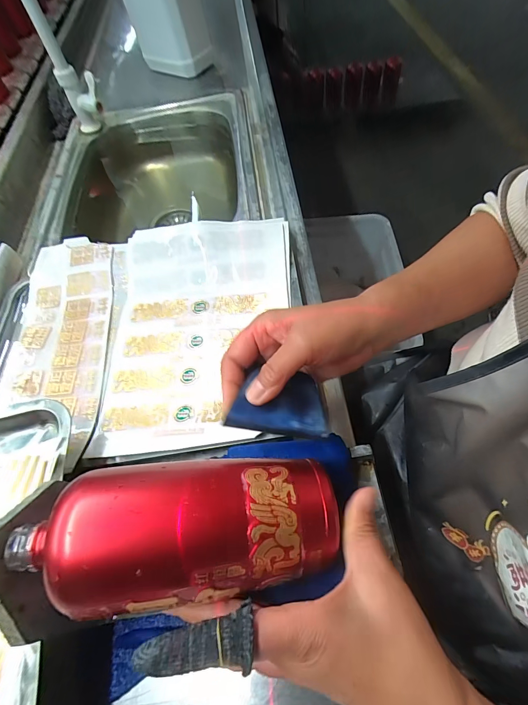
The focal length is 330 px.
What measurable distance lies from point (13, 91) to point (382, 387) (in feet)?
3.33

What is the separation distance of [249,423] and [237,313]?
0.642 feet

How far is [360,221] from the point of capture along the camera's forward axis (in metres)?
1.15

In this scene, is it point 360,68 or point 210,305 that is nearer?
point 210,305

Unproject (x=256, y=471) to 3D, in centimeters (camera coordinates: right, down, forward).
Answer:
(-0.5, 7.7, 20.3)

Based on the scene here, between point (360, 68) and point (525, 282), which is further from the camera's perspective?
point (360, 68)

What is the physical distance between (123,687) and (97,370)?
0.30m

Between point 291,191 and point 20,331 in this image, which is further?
point 291,191

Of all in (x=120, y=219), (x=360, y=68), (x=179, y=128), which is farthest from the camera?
(x=360, y=68)

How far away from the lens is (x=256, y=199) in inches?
20.55

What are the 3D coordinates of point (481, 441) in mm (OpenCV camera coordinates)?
(136, 57, 190)

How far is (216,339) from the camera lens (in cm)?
38.8

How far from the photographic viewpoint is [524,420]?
0.565 feet

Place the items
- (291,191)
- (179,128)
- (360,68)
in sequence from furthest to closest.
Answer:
(360,68) > (179,128) > (291,191)

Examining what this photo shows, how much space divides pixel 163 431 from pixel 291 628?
0.714 feet

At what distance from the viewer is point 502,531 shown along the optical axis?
20.8 centimetres

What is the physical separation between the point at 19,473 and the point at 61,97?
0.85 meters

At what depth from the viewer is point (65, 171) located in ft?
2.23

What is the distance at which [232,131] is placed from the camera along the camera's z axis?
2.355 feet

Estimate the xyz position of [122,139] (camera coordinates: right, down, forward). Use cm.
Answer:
(-28.5, -42.5, 76.8)

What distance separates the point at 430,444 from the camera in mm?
240

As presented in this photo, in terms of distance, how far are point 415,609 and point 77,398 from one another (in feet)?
1.23

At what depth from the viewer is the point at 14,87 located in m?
0.85
